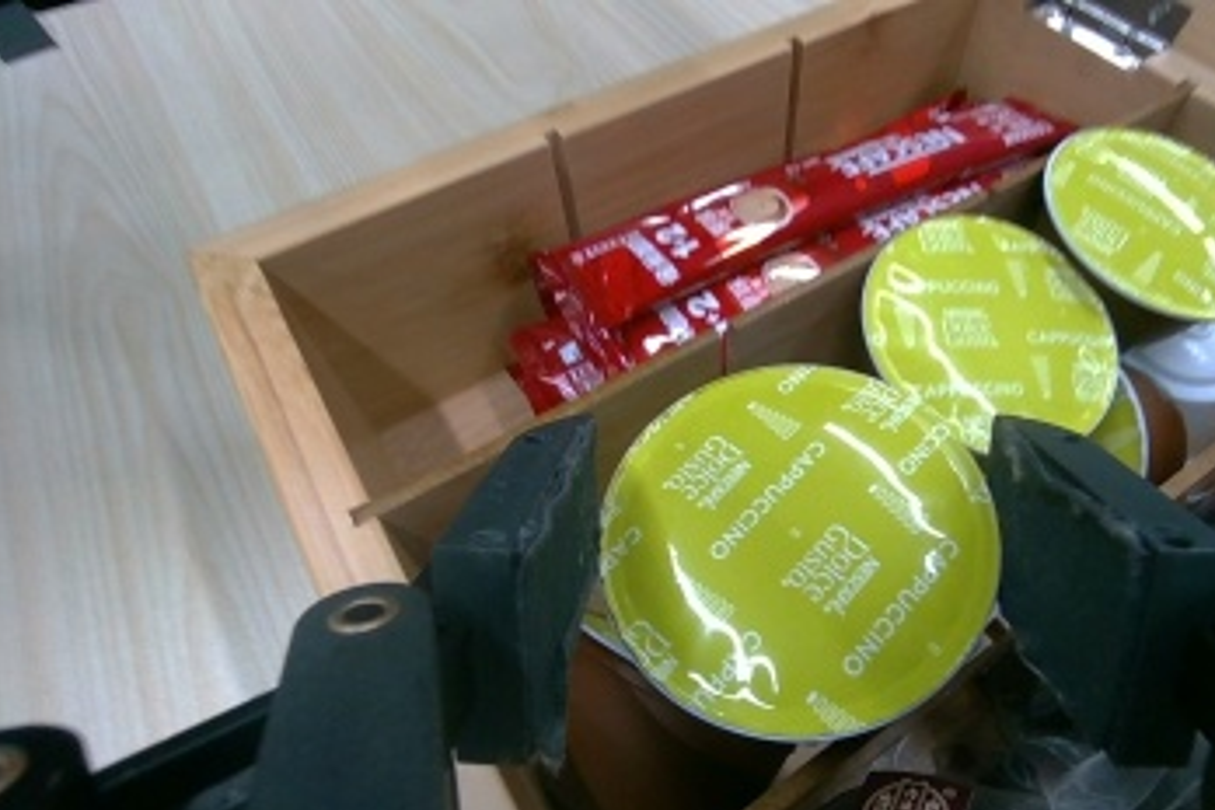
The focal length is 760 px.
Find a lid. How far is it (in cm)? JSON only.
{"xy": [801, 525], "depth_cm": 8.9}
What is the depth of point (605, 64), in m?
0.319
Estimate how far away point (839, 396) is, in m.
0.095
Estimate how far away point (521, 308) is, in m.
0.203
